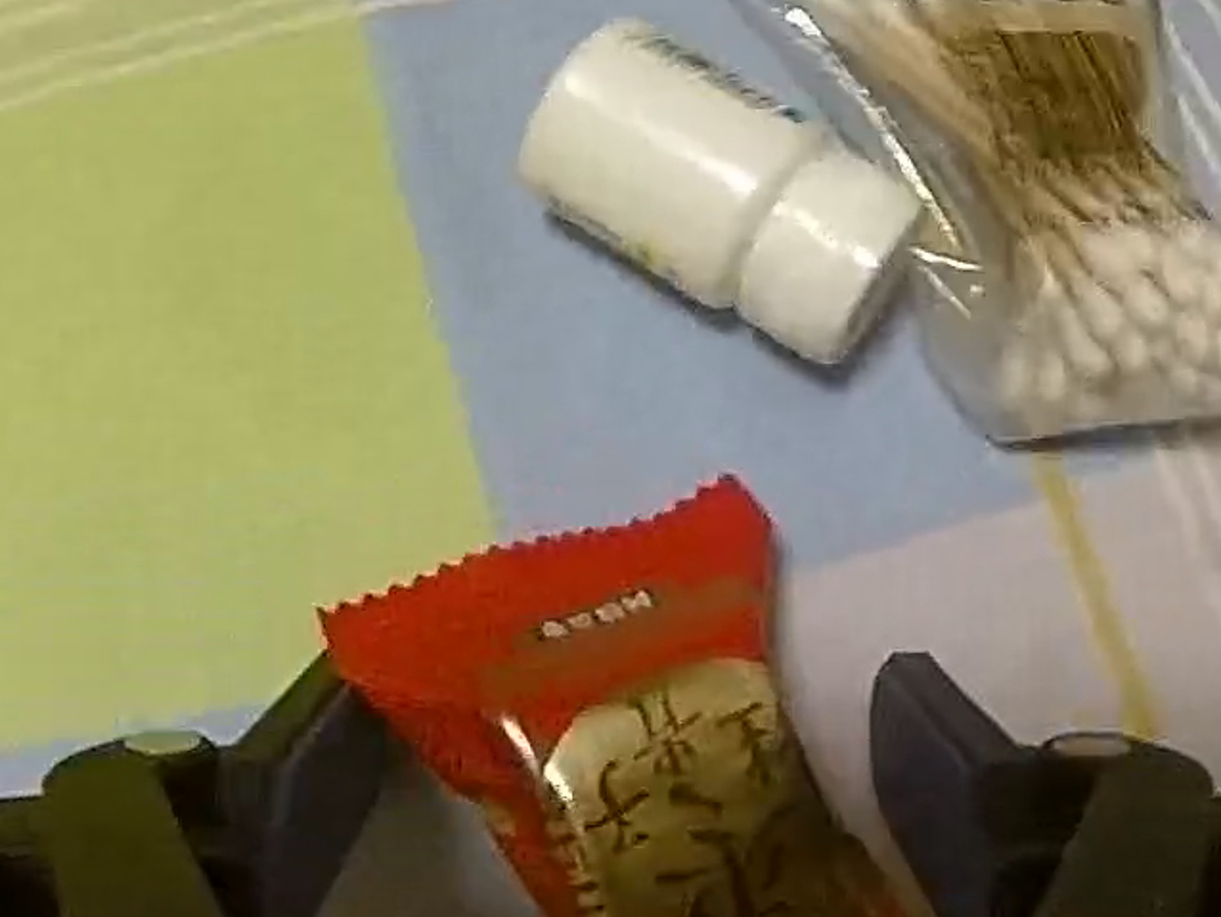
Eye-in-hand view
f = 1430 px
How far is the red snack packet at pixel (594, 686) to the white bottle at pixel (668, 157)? Approximately 6.6 centimeters
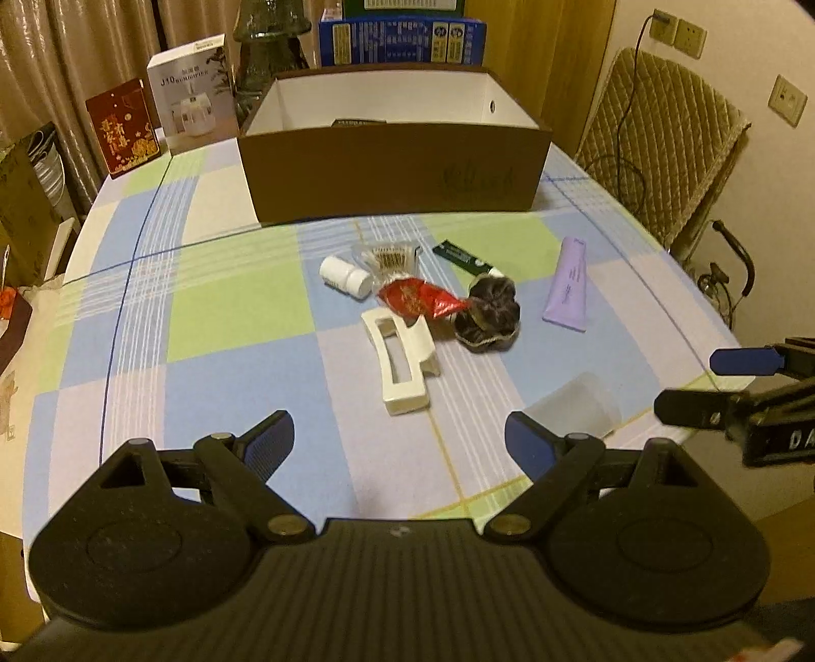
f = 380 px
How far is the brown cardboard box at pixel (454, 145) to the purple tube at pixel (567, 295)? Approximately 19.0 centimeters
